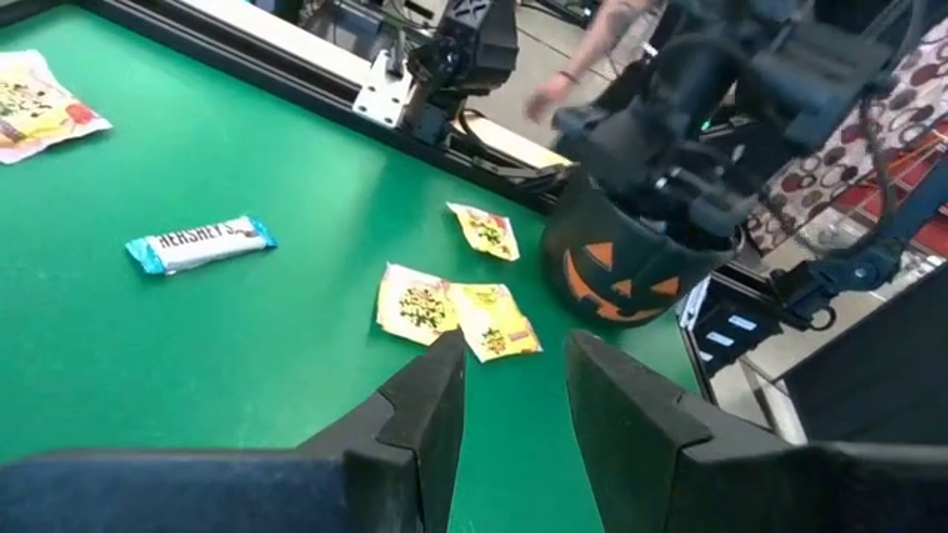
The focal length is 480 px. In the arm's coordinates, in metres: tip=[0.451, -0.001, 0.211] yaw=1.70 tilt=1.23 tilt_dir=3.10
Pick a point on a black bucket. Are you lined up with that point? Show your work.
Black bucket: at (630, 259)
Spot straight below the gripper: below the picture
Offset right in the picture ~ 0.186 m
Offset up in the picture ~ 0.247 m
Picture right, in the arm's axes = (cos(yaw), sin(yaw)) = (cos(1.70), sin(1.70)) = (-0.129, 0.992)
Picture up, in the arm's axes = (-sin(yaw), cos(yaw)) = (-0.992, -0.129)
Move = offset right * picture right + offset up * picture up = 0.186 * (-0.129, 0.992) + 0.247 * (-0.992, -0.129) = (-0.269, 0.153) m
Goal = tip + move = (0.451, -0.001) + (-0.269, 0.153) = (0.182, 0.152) m
Length of the move = sqrt((-0.269)**2 + 0.153**2) = 0.309 m
Lined up (within 0.02 m)? 0.309 >= 0.02, so no
